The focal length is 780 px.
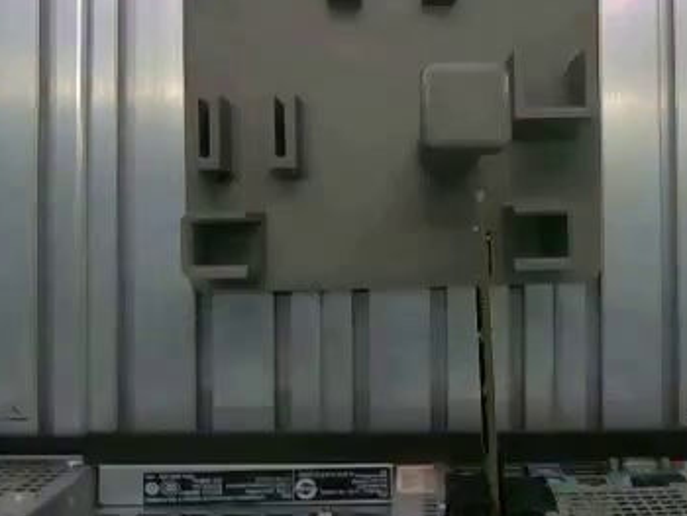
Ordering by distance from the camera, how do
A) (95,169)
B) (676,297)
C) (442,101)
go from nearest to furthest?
(442,101) < (676,297) < (95,169)

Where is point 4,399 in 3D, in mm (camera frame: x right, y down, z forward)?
(-169, 70, 420)

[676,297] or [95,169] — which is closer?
[676,297]

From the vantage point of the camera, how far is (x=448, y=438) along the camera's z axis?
1.243 feet

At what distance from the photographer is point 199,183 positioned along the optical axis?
0.40m

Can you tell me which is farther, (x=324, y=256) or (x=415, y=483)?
(x=324, y=256)

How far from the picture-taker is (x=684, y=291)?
1.250ft

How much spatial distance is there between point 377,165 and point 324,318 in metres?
0.08

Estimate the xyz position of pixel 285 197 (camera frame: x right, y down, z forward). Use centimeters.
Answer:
(-2.8, -3.1, 39.4)

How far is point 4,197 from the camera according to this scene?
1.371 ft

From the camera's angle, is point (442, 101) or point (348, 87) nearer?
point (442, 101)

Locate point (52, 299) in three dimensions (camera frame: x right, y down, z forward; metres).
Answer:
(-0.146, 0.020, 0.417)

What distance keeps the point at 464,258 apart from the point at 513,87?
88mm

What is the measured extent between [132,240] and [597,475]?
0.26 meters

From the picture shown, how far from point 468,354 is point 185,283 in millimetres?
148

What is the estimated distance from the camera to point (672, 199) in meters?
0.38

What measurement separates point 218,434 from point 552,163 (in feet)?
0.69

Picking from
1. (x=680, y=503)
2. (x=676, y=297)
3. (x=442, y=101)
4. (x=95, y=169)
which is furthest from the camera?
(x=95, y=169)

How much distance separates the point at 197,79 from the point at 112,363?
0.492ft

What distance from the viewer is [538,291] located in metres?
0.39

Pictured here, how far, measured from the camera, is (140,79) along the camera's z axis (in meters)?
0.41

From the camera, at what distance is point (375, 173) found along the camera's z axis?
388 millimetres

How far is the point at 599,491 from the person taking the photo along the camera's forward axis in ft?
1.09
